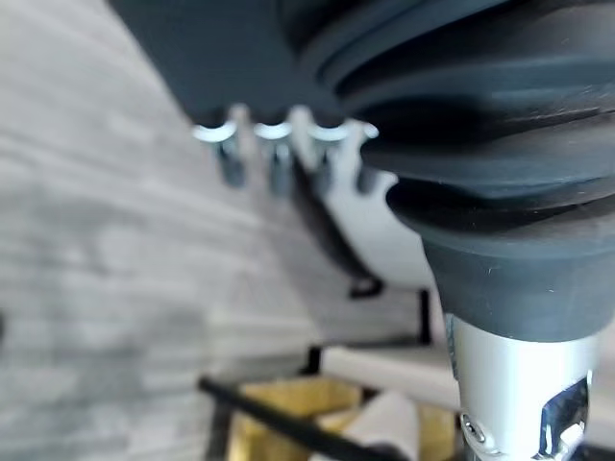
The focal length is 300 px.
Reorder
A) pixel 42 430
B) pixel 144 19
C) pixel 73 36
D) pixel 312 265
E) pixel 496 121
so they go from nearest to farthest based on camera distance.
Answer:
pixel 496 121
pixel 144 19
pixel 42 430
pixel 73 36
pixel 312 265

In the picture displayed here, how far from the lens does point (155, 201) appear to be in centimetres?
57.3

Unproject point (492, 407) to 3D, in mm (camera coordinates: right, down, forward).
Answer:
(64, 58, 109)

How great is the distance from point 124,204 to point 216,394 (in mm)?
387

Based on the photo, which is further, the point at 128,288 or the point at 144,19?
the point at 128,288

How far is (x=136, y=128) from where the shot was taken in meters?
0.564

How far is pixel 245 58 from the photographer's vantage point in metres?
0.082

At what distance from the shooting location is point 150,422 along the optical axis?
0.544 metres

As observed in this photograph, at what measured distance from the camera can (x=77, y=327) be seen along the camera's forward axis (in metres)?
0.481

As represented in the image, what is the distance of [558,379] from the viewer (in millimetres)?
96

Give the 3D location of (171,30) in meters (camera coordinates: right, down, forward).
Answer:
(-0.041, -0.063, 0.087)

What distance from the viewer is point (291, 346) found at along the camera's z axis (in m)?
0.757

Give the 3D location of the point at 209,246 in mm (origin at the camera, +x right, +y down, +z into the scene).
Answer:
(-222, -3, 634)

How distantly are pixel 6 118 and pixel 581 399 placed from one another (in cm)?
69.3

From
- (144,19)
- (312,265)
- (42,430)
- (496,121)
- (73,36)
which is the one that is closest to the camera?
(496,121)

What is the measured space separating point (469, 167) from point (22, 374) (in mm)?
622

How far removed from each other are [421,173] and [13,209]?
0.598 m

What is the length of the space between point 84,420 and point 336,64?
0.638 metres

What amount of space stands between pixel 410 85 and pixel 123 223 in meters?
0.592

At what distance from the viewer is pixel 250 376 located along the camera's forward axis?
0.677 m

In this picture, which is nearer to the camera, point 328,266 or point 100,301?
point 100,301

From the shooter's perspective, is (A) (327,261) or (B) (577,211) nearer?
(B) (577,211)

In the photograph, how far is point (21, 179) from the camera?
1.478 ft
